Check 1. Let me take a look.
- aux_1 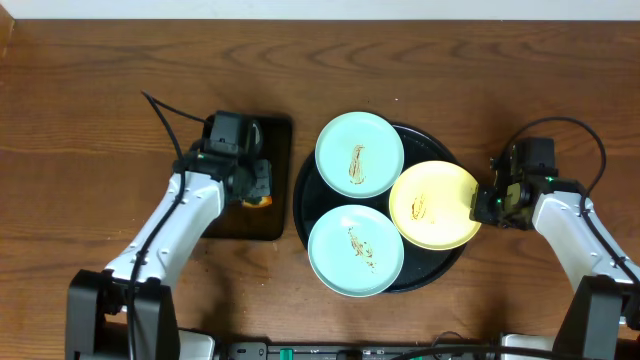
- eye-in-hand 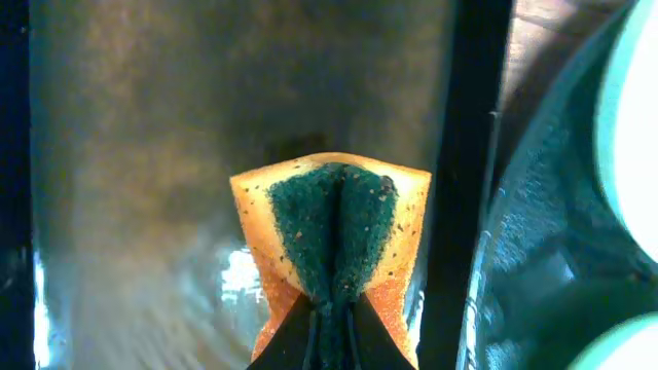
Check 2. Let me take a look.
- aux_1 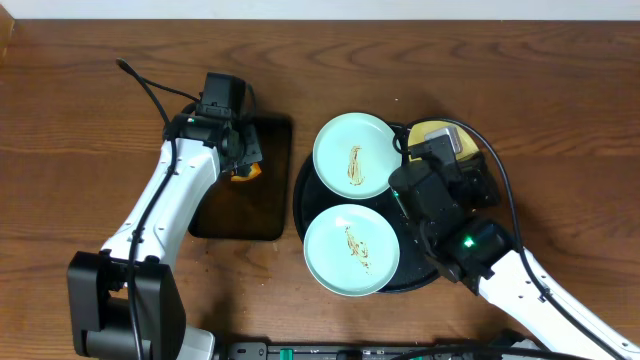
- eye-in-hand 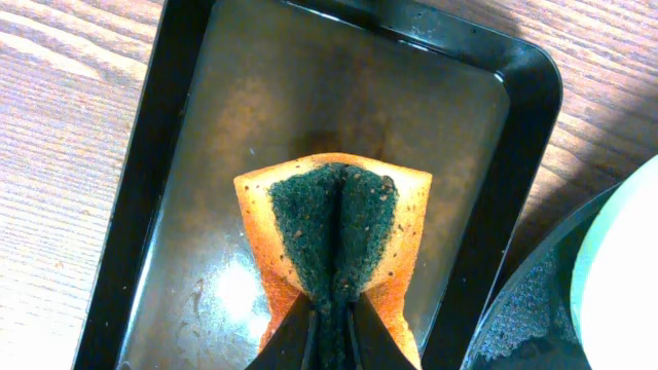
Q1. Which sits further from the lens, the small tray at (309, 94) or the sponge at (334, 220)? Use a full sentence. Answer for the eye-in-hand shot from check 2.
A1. Between the sponge at (334, 220) and the small tray at (309, 94), the greater distance from the camera belongs to the small tray.

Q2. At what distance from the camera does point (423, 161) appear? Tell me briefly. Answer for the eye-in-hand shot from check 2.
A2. Point (423, 161) appears at a camera distance of 19.4 cm.

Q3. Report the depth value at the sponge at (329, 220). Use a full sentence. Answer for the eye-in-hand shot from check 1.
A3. Along the camera's viewing axis, the sponge at (329, 220) is 8.1 cm out.

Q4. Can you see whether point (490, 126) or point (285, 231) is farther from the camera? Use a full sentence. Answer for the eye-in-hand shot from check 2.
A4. Looking at point (490, 126) and point (285, 231), the one further back is point (490, 126).

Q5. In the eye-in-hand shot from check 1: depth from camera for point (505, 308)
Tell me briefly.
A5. Looking through the camera, point (505, 308) is about 17.5 cm away.

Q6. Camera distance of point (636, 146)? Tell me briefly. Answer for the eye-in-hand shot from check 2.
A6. The scene depth at point (636, 146) is 20.4 cm.

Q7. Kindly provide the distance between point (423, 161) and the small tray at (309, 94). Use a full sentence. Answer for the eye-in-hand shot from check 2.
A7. The direct distance between point (423, 161) and the small tray at (309, 94) works out to 7.5 cm.

